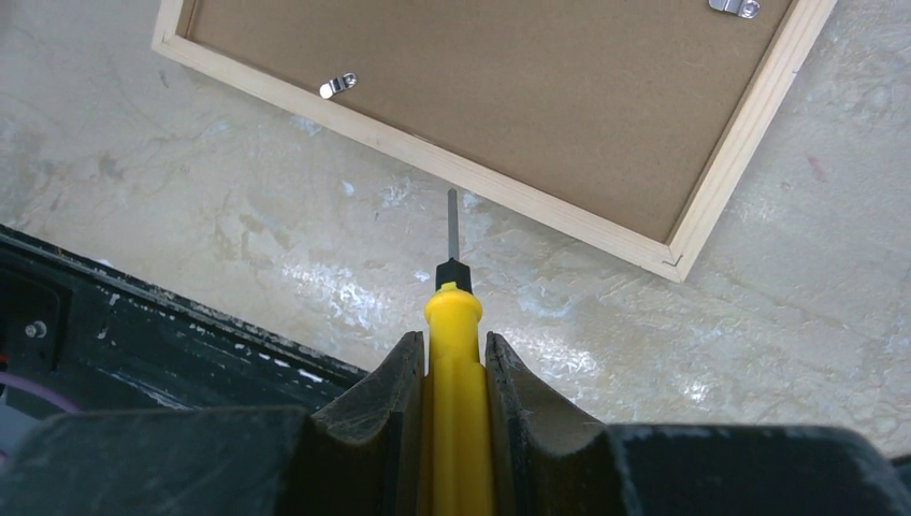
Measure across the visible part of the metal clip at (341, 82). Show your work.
Physical span ≈ 2.3 cm
Edge pixels: (320, 93), (355, 76)
Span in pixels = √((355 − 320)² + (93 − 76)²) = 39 px
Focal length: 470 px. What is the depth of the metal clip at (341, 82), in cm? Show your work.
Distance = focal length × physical span / span in pixels = 470 × 2.3 / 39 = 27.7 cm
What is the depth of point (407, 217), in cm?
27.8
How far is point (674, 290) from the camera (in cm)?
24.9
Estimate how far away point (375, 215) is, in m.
0.283
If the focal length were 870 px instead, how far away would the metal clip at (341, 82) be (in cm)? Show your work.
Distance = focal length × physical span / span in pixels = 870 × 2.3 / 39 = 51.3 cm
